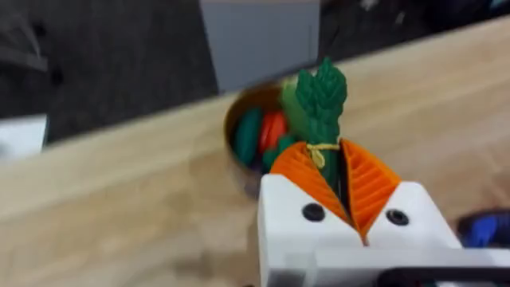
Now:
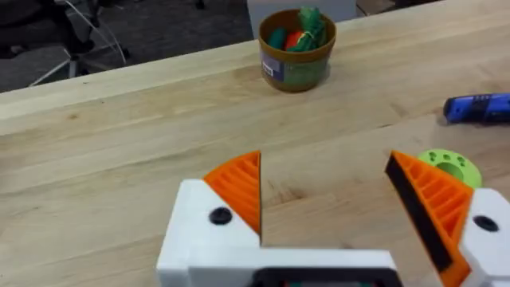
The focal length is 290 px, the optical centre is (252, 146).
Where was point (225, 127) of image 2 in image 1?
out of view
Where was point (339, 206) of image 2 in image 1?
out of view
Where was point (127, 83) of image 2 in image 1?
[93, 268]
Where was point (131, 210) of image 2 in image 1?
out of view
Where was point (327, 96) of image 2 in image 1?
out of view
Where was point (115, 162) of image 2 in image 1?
out of view
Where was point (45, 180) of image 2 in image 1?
out of view
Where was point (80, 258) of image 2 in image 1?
out of view
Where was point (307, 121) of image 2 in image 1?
out of view
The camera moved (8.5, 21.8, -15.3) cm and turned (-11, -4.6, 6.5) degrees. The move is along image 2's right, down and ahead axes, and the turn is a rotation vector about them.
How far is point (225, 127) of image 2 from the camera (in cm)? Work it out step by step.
Match in image 1: out of view, so can't triangulate
Depth: about 51.6 cm
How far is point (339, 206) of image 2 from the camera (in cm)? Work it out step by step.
Match in image 1: out of view, so can't triangulate
Depth: about 46.5 cm
